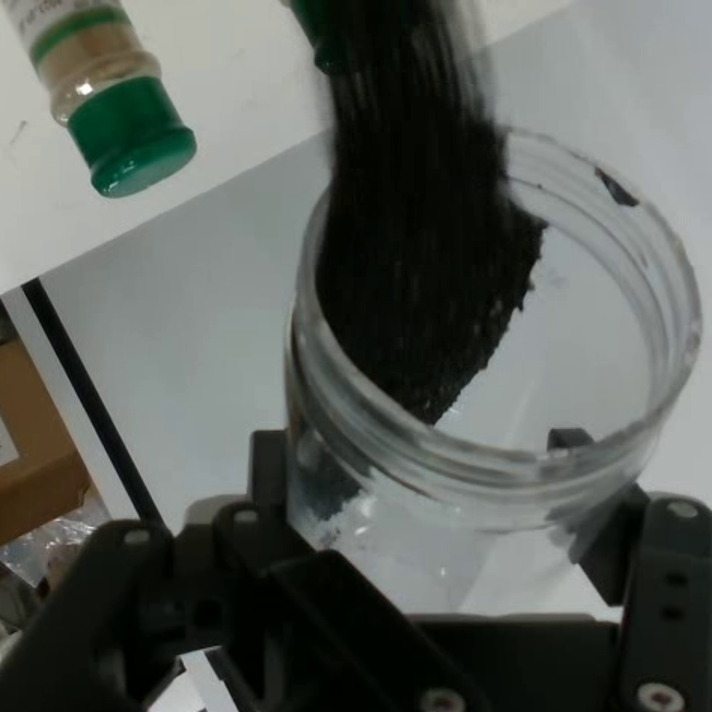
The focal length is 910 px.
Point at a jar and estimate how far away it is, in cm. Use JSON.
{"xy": [92, 63], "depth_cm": 27.8}
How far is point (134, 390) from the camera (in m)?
1.028
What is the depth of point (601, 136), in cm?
92.5
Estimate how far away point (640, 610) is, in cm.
11.0
